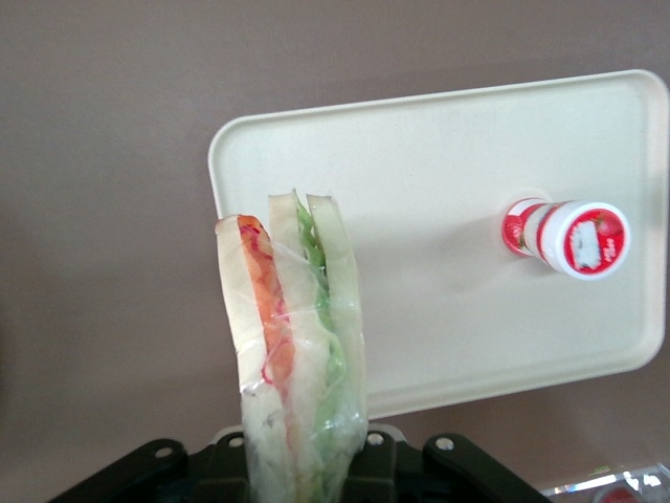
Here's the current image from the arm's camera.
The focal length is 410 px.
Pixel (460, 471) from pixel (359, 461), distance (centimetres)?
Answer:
about 2.5 centimetres
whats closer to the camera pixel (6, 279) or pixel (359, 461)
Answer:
pixel (359, 461)
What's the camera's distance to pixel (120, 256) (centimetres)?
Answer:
about 31.9 centimetres
